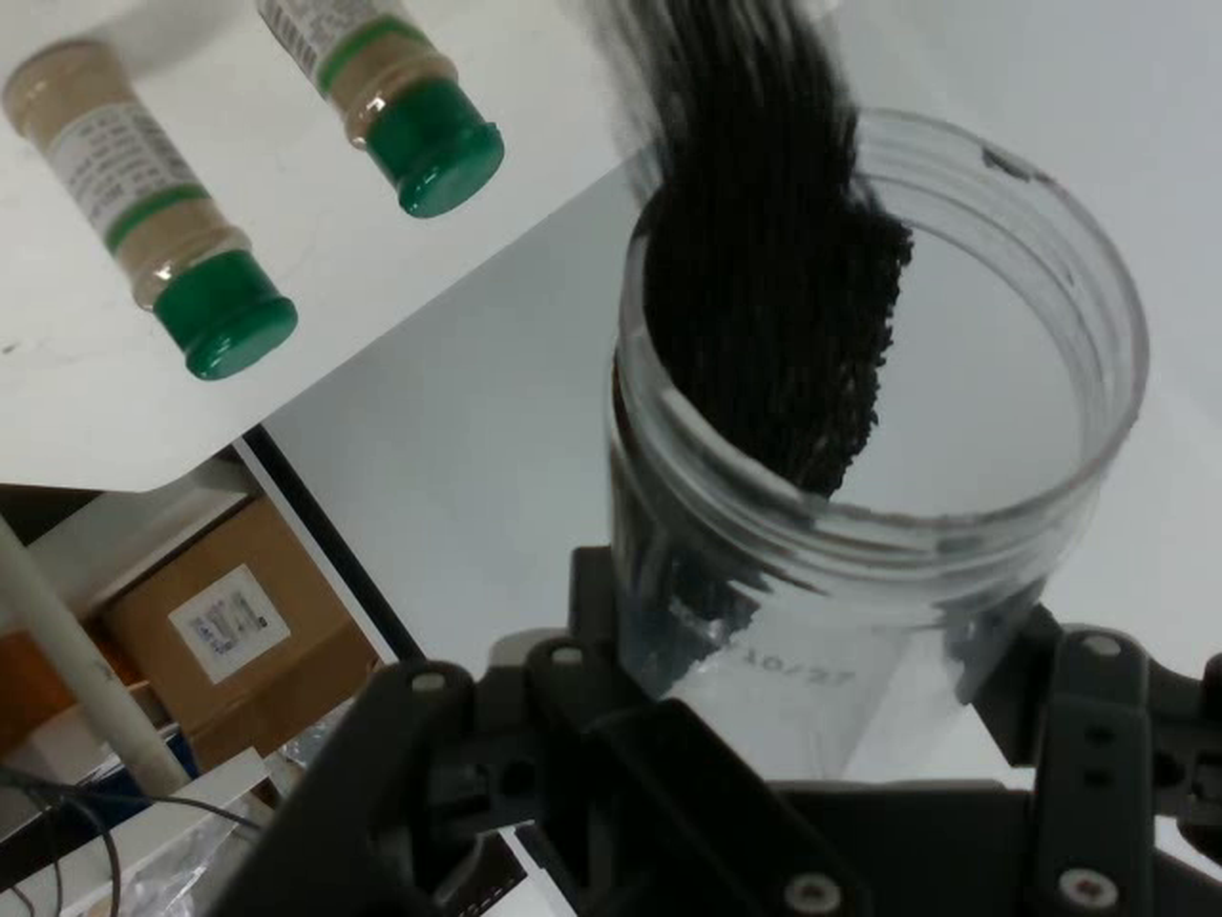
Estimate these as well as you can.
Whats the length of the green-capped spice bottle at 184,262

10.6cm

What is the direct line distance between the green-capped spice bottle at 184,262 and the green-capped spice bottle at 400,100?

7.8cm

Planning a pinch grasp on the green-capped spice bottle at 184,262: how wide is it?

3.2cm

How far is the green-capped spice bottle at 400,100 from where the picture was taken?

32.6cm

